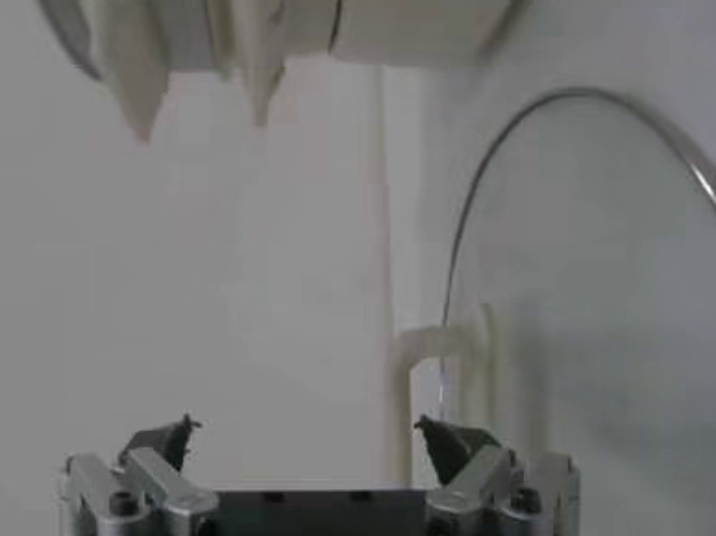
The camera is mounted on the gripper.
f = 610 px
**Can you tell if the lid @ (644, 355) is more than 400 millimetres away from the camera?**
no

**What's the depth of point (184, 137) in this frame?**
586 millimetres

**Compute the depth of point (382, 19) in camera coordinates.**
306 millimetres

